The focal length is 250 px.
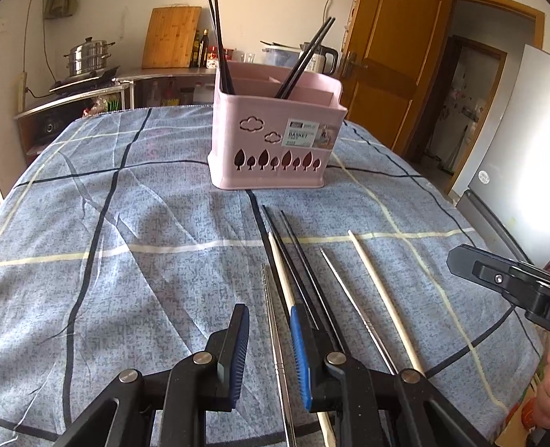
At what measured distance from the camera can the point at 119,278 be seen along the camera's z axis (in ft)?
0.528

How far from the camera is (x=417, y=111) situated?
5.048ft

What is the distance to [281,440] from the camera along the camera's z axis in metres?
0.101

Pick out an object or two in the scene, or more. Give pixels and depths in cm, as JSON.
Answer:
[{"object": "blue checked tablecloth", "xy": [115, 247], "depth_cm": 18.2}, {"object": "loose chopsticks", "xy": [301, 255], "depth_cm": 21.5}, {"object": "metal chopstick", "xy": [279, 366], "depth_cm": 13.9}]

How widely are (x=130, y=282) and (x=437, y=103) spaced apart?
356.9 centimetres

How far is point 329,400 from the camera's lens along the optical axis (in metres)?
0.059

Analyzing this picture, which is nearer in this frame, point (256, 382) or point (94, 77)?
point (256, 382)

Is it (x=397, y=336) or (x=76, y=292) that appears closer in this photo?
(x=76, y=292)

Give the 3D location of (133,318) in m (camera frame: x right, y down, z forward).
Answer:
(-0.098, 0.063, 0.140)

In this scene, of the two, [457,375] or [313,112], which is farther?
[313,112]

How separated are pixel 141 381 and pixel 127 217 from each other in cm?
19.2

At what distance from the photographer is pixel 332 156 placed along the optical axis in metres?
0.405

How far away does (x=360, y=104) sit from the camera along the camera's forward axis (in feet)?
4.656

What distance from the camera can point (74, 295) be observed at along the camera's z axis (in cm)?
13.8

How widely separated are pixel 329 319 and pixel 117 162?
327 mm

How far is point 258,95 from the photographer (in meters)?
0.260

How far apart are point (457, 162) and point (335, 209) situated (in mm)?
4152

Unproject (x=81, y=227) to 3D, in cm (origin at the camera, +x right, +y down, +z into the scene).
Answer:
(-19.1, -0.1, 18.9)
